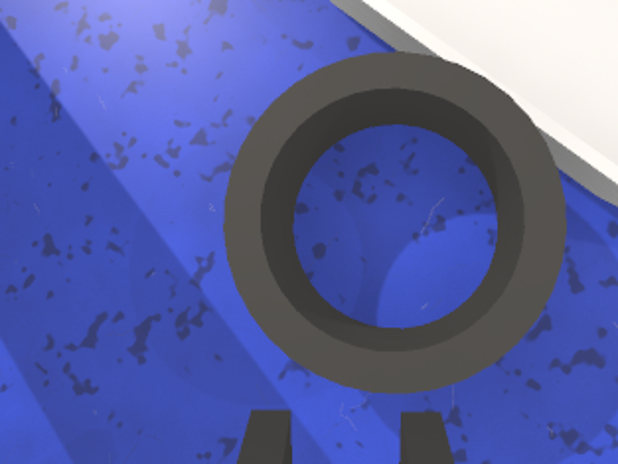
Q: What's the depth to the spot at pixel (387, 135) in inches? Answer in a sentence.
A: The estimated depth of the spot at pixel (387, 135) from the camera is 8.2 inches.
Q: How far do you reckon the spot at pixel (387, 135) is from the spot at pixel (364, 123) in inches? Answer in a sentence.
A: The segment joining the spot at pixel (387, 135) and the spot at pixel (364, 123) has a length of 0.5 inches.
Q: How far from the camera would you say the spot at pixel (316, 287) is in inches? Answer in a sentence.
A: The range from the camera to the spot at pixel (316, 287) is 8.3 inches.
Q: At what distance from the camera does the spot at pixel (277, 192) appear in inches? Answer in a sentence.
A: As far as I can tell, the spot at pixel (277, 192) is 7.1 inches from the camera.
